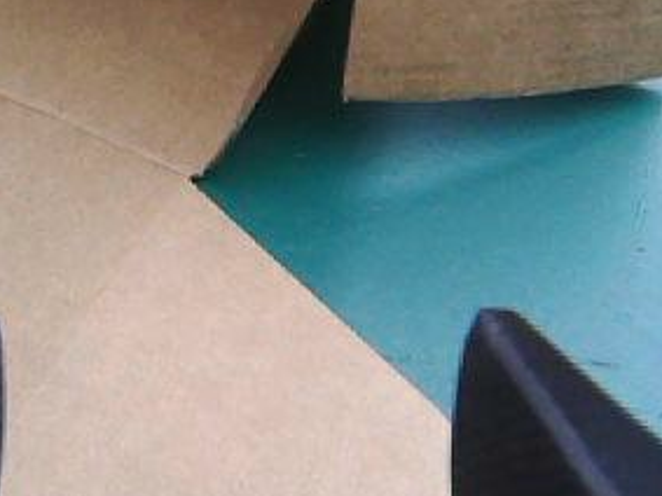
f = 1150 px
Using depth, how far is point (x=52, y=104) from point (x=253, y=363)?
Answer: 101 millimetres
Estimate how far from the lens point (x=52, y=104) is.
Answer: 329 millimetres
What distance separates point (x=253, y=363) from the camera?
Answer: 290 millimetres
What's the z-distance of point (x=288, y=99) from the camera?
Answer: 333 millimetres
